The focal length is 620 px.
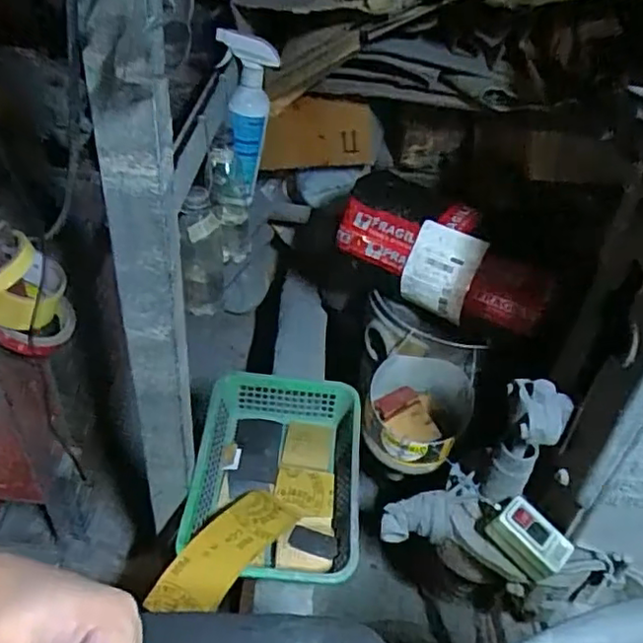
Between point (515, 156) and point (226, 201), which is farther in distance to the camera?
point (515, 156)

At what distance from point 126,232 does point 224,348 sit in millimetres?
832

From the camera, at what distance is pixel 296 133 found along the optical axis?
1.040 meters

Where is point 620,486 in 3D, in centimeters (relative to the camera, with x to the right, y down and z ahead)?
(30.8, 17.0, 64.0)

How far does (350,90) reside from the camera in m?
0.985

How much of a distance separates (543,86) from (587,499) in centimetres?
54.0

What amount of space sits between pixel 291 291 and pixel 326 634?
30.37 inches

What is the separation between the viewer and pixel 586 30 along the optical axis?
0.858 metres

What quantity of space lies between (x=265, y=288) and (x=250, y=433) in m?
0.510

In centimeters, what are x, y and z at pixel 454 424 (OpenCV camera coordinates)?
(20.0, 15.5, 93.9)

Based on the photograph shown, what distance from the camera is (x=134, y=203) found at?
0.525m

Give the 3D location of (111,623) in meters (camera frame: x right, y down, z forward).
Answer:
(-0.084, 0.121, 0.250)

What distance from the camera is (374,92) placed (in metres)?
0.975

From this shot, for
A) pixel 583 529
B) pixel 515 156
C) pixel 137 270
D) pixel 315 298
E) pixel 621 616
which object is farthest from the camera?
pixel 315 298

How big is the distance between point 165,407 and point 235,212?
31.0 cm

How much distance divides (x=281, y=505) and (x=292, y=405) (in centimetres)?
16.0

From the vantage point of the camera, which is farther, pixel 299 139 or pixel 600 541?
pixel 299 139

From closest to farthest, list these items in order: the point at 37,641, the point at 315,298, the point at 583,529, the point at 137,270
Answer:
the point at 37,641
the point at 137,270
the point at 583,529
the point at 315,298

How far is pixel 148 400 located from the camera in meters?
0.673

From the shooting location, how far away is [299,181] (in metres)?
1.153

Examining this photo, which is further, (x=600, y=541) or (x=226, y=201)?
(x=226, y=201)

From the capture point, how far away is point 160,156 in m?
0.510

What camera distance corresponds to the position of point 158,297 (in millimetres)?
589
